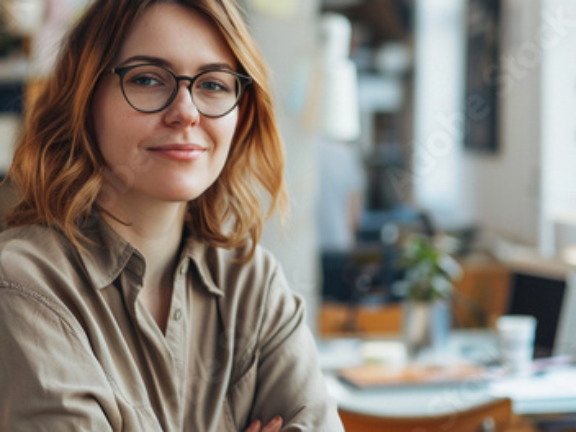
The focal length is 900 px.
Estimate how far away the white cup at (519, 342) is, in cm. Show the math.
Edges: (520, 315), (518, 375)
Physical span ≈ 17.2 cm
Span in the image = √((520 − 518)² + (375 − 315)²) = 60 px
Distance = focal length × physical span ÷ span in the image = 900 × 17.2 ÷ 60 = 258.0 cm
